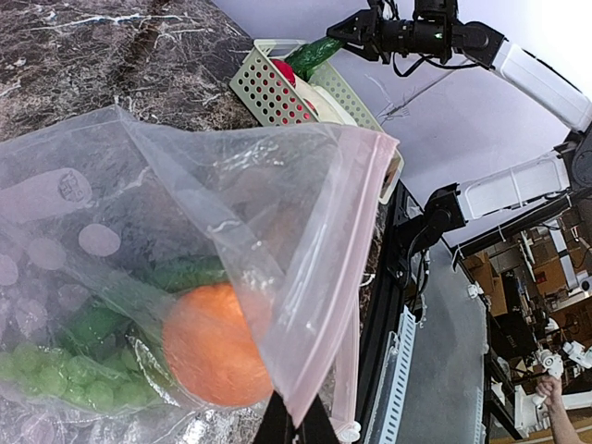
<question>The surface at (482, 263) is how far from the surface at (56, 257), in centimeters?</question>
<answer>Looks like 361.8 centimeters.</answer>
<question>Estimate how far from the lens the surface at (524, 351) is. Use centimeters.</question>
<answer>Close to 299.5 centimeters.</answer>
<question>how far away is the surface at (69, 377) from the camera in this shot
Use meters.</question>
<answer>The depth is 0.170 meters.</answer>
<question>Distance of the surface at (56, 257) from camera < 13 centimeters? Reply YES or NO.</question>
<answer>NO.</answer>
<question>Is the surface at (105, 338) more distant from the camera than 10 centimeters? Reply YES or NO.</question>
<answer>YES.</answer>
